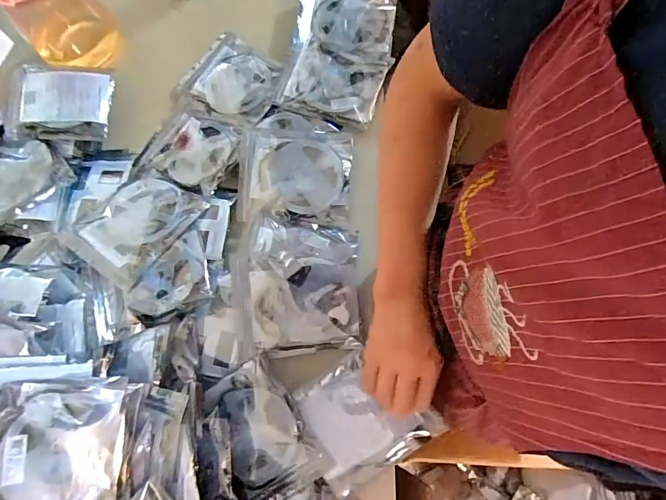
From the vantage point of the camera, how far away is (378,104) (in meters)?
0.58

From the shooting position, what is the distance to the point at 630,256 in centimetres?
18.9

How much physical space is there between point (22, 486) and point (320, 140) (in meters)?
0.48

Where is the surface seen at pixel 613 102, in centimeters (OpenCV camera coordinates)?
(13.6, -7.1, 19.8)

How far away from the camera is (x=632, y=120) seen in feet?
0.62

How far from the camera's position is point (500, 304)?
29.1 centimetres

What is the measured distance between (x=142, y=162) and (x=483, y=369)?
52.3 cm

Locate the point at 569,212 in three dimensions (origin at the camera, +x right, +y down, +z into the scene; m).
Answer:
(0.121, -0.019, 0.209)

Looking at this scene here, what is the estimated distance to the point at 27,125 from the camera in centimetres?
55.9

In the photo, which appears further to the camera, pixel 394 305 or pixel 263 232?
pixel 263 232

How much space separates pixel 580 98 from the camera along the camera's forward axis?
0.21 meters

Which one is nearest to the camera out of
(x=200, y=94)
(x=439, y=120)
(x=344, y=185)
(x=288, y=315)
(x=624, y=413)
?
(x=624, y=413)

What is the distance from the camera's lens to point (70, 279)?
50.4 centimetres

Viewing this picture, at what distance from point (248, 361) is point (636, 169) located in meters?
0.41

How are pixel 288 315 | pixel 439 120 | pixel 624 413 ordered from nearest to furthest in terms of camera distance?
1. pixel 624 413
2. pixel 439 120
3. pixel 288 315

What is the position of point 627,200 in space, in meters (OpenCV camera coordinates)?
(0.137, -0.023, 0.191)

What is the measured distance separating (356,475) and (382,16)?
626mm

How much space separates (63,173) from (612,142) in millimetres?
613

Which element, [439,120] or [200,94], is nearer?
[439,120]

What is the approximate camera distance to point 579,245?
8.10 inches

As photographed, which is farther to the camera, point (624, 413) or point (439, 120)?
point (439, 120)

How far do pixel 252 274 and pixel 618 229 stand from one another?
383 millimetres

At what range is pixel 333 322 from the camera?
0.49 metres
